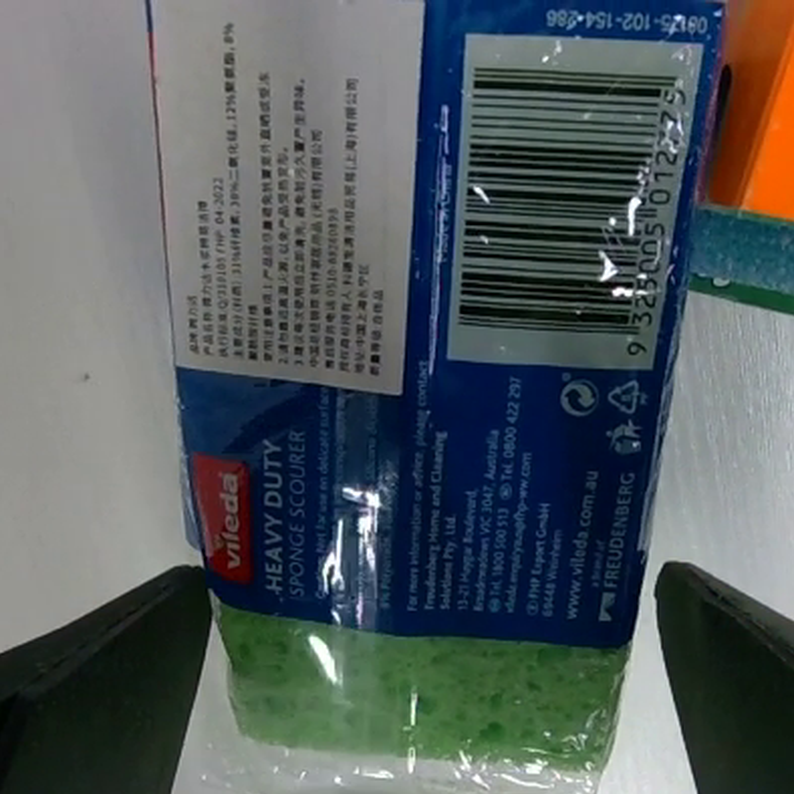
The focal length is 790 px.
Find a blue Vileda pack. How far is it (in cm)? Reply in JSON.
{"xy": [430, 200], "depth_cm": 10.0}
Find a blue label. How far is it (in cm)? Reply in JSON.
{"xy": [470, 504], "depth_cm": 11.6}
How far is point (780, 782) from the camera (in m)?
0.097
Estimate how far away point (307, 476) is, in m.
0.117
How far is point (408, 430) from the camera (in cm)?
11.2
